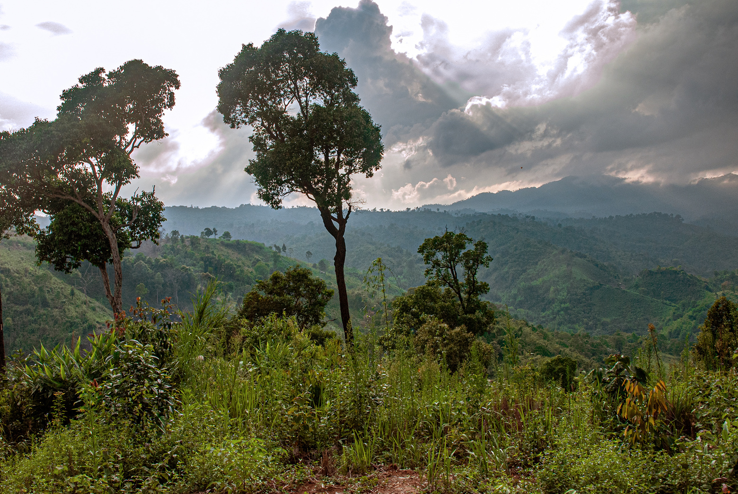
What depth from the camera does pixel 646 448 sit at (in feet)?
9.89

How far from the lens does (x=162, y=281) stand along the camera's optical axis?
69103mm

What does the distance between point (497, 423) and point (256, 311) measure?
15.0 meters

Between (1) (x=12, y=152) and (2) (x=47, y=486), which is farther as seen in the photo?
(1) (x=12, y=152)

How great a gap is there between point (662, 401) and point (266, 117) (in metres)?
13.8

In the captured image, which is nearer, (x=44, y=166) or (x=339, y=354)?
(x=339, y=354)

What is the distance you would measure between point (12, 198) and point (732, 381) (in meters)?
21.6

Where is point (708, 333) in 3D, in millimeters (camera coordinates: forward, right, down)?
(14955, 13817, 3539)

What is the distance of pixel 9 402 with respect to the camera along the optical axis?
13.4ft

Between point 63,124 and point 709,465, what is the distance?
20.0 m

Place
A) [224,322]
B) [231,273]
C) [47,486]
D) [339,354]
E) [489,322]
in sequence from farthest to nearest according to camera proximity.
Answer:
[231,273] > [489,322] > [224,322] > [339,354] > [47,486]

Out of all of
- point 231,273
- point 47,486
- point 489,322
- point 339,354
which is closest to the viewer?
point 47,486

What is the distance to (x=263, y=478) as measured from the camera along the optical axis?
3.01 metres

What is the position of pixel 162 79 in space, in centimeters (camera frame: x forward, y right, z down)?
(1745, -971, -786)

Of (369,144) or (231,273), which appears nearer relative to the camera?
(369,144)

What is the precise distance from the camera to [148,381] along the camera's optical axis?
3.31m

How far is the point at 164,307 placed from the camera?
472cm

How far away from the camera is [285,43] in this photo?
13.2 metres

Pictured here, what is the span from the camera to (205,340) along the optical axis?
5056mm

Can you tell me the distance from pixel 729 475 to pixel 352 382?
2.99 metres

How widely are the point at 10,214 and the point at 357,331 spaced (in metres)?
18.2

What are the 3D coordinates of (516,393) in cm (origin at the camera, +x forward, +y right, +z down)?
(425, 171, 169)

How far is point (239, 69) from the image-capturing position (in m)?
13.5
